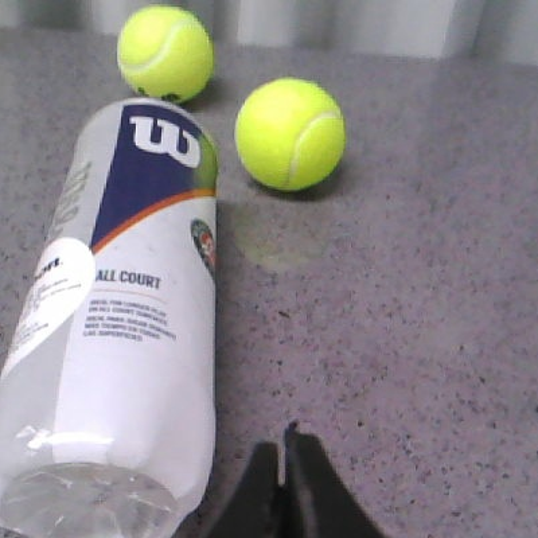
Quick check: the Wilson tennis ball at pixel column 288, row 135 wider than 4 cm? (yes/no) Yes
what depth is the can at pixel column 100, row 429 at About 19.5 cm from the camera.
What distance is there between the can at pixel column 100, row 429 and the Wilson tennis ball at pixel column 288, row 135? The distance is about 23.6 cm.
